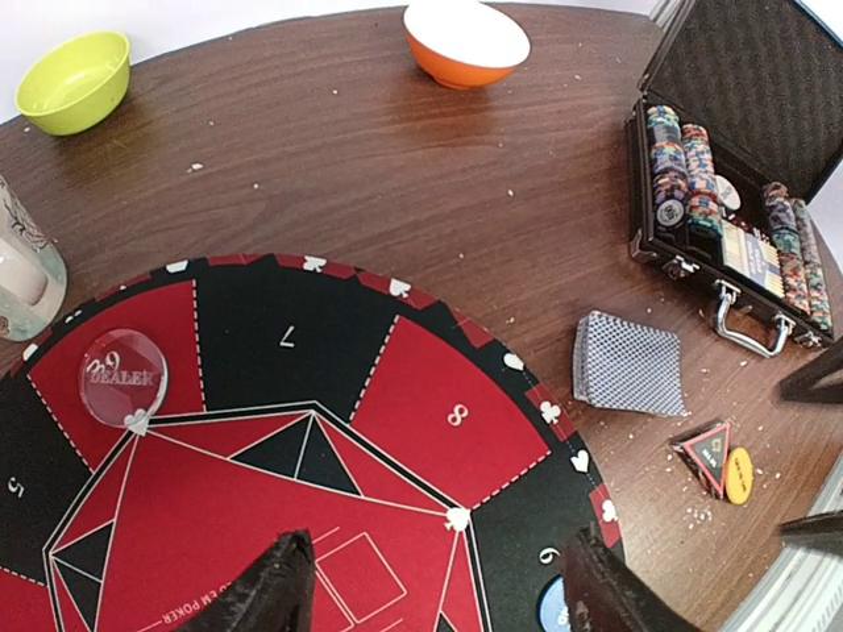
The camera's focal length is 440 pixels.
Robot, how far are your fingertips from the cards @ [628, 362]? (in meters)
0.242
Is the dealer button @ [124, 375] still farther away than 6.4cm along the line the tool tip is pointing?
Yes
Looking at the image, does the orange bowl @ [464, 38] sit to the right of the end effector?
Yes
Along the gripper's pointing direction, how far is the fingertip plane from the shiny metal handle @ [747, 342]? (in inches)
9.9
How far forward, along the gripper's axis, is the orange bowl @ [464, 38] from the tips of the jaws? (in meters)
0.396
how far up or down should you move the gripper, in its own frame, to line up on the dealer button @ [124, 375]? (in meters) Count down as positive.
0.034
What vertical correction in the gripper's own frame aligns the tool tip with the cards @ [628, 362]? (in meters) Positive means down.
0.058
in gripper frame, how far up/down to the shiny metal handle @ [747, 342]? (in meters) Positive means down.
0.072
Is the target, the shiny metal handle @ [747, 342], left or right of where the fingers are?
right
